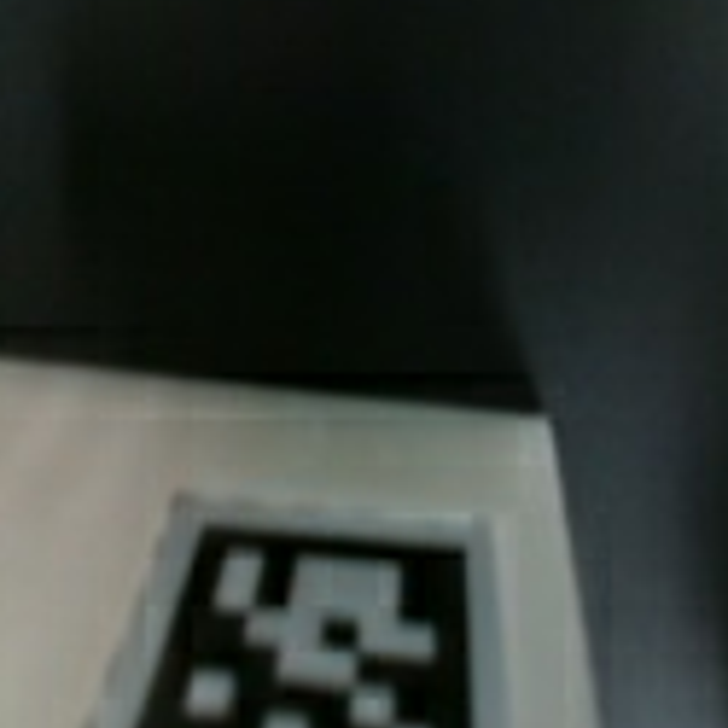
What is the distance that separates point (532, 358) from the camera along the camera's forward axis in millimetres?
83

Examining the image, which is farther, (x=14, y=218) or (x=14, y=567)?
(x=14, y=218)

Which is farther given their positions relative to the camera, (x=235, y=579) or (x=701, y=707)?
(x=701, y=707)

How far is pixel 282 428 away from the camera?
0.081 metres

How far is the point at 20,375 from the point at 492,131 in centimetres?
4.3

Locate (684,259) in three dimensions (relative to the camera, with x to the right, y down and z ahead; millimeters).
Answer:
(28, -5, 80)

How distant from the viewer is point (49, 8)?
0.081 m

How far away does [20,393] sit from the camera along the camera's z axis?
8.2 cm

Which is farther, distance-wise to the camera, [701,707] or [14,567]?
[701,707]

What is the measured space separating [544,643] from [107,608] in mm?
29

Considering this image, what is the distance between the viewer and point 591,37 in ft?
0.254

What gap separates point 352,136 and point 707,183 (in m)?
0.031

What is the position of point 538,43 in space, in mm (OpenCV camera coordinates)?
(15, -15, 78)

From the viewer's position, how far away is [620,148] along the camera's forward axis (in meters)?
0.079

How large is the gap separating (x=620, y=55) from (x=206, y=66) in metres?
0.036

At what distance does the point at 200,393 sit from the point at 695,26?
47mm

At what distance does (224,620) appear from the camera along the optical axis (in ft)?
0.204

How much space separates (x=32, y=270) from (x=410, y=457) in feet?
0.117

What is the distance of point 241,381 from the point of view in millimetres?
86

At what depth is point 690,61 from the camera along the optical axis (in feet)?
0.252

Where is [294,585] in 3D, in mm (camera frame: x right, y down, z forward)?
(-5, 9, 65)
